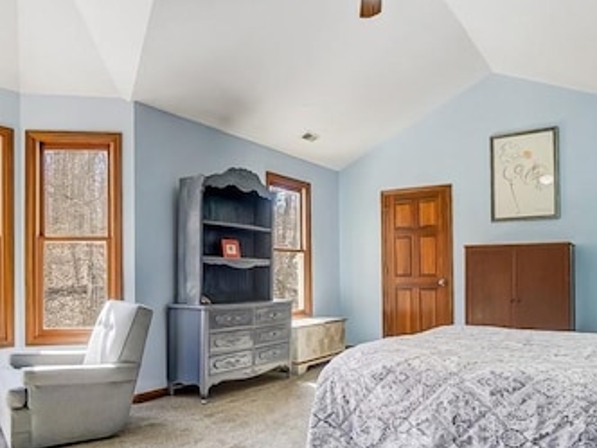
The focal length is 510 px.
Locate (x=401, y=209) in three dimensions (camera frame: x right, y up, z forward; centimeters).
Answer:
(128, 15, 670)

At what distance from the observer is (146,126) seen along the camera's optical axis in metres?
4.51

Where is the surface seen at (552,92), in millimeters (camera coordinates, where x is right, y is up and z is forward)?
(2680, 1360, 5897)

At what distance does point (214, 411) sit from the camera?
3.96m

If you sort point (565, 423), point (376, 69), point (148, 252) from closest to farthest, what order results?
point (565, 423) < point (148, 252) < point (376, 69)

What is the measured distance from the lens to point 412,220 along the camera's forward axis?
6.59 metres

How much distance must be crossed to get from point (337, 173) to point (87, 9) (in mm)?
4133

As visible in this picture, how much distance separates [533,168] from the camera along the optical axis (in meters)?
5.94

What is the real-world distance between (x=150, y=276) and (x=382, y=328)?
343 cm

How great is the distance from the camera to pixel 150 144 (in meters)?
4.53

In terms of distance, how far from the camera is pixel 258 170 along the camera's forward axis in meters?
5.87

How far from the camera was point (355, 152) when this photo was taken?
6.93m

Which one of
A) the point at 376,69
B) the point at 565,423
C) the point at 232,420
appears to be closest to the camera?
the point at 565,423

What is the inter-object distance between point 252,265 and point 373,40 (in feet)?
7.55

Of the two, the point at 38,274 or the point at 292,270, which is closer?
the point at 38,274

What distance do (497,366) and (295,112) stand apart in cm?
385

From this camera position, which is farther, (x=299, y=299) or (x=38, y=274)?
(x=299, y=299)

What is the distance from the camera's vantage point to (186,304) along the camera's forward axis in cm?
445

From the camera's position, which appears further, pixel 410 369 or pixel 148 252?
pixel 148 252

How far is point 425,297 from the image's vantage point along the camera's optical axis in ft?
21.0

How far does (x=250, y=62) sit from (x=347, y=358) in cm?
293

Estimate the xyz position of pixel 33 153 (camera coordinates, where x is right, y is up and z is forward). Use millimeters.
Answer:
(-2211, 571, 4174)

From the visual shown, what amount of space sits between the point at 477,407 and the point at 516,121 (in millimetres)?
4672
